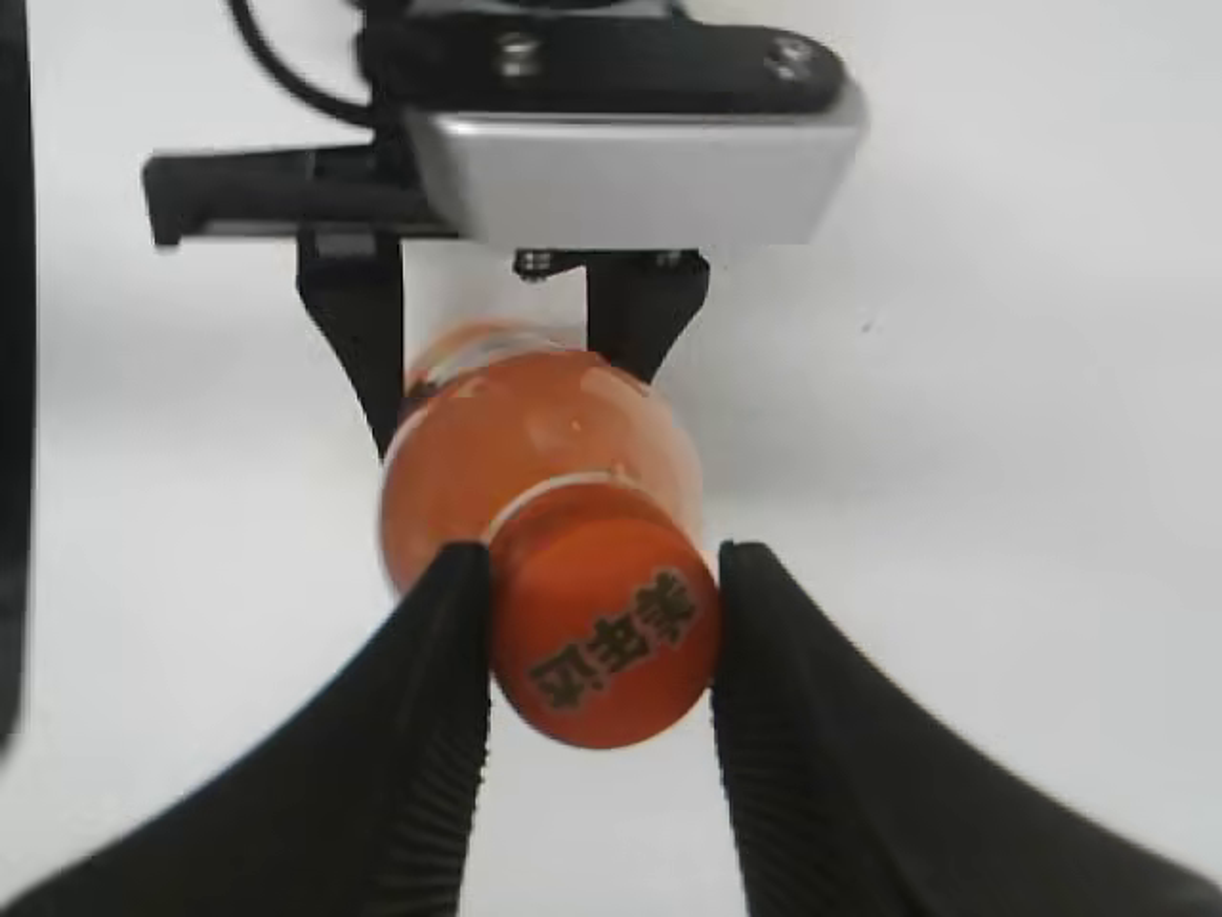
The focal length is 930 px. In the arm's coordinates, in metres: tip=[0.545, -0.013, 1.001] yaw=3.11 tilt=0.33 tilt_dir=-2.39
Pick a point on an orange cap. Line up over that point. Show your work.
Orange cap: pixel (604, 637)
Where the gripper would land: (606, 619)
Error right in the image: about -0.003 m
Error up in the image: about 0.003 m
Image right, in the arm's axes = (cos(yaw), sin(yaw)) = (cos(3.11), sin(3.11)) = (-1.000, 0.032)
Image up, in the arm's axes = (-sin(yaw), cos(yaw)) = (-0.032, -1.000)
Move = error right * image right + error up * image up = -0.003 * (-1.000, 0.032) + 0.003 * (-0.032, -1.000) = (0.003, -0.003) m
Goal = tip + move = (0.545, -0.013) + (0.003, -0.003) = (0.548, -0.016) m
Distance to move = sqrt(0.003^2 + (-0.003)^2) = 0.004 m
Lined up already (within 0.02 m)? 0.004 < 0.02, so yes
